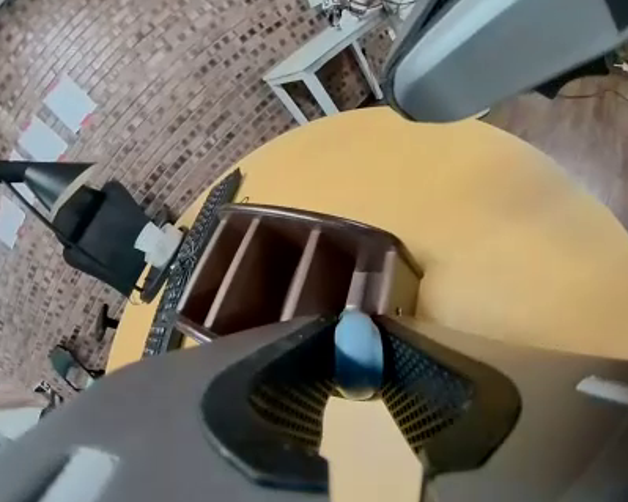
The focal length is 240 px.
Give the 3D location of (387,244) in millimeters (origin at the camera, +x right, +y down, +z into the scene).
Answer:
(52, -3, 162)

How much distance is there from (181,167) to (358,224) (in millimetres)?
1653

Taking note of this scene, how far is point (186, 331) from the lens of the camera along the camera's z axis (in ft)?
0.52

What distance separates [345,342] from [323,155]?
35.4 centimetres

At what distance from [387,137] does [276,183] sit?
22.7 cm

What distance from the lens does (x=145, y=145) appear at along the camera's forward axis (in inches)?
49.64

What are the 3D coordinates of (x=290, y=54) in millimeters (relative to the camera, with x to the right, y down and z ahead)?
(-219, -1375, 1338)

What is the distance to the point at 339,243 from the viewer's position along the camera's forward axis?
0.17 metres

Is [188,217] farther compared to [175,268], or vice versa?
[188,217]

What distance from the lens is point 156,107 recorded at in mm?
1175

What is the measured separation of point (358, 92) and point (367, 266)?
2.09 meters

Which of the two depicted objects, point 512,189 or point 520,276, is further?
point 512,189

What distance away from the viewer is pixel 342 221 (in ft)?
0.52

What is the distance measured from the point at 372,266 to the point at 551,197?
0.571 feet

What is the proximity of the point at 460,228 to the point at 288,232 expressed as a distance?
6.04 inches

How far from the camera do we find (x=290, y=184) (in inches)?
16.01

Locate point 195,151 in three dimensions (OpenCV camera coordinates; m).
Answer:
(-0.800, -0.620, 1.430)

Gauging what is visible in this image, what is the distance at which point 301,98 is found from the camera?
154.7 cm

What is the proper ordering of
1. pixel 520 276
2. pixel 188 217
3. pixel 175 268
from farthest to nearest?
1. pixel 188 217
2. pixel 175 268
3. pixel 520 276

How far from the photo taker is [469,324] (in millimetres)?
158

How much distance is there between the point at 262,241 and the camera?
19.2 cm

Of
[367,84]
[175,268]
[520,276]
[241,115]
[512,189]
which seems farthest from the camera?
[367,84]
